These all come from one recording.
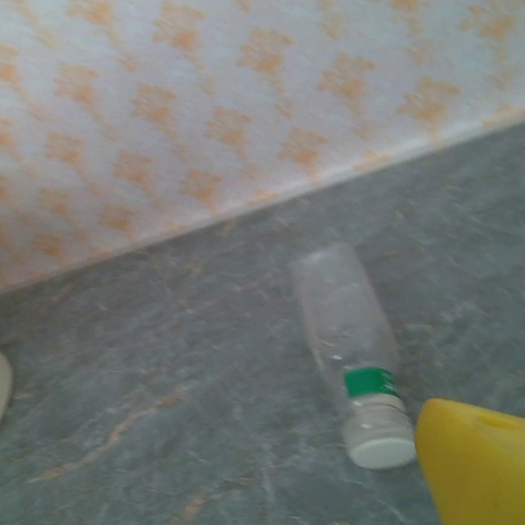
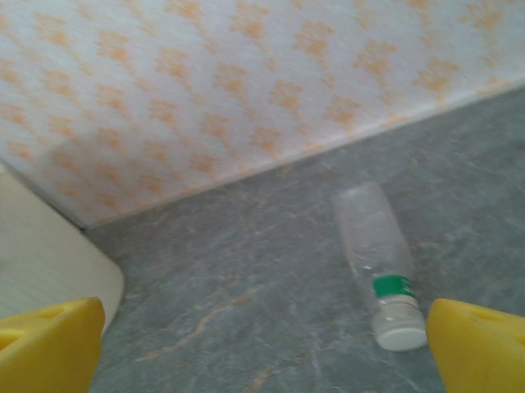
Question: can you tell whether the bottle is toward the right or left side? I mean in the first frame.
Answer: right

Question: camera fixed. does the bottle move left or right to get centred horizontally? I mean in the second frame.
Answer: left

